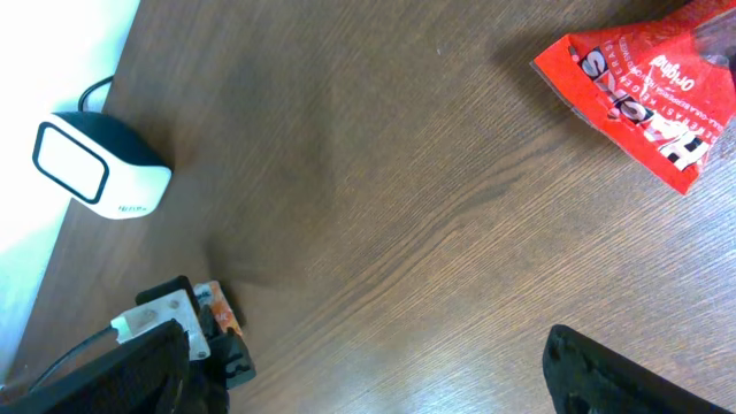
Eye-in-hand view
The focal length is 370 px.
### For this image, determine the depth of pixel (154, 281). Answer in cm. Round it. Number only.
53

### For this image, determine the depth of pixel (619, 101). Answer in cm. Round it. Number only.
22

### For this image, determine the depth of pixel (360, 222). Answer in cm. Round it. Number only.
36

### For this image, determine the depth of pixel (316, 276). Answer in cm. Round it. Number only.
40

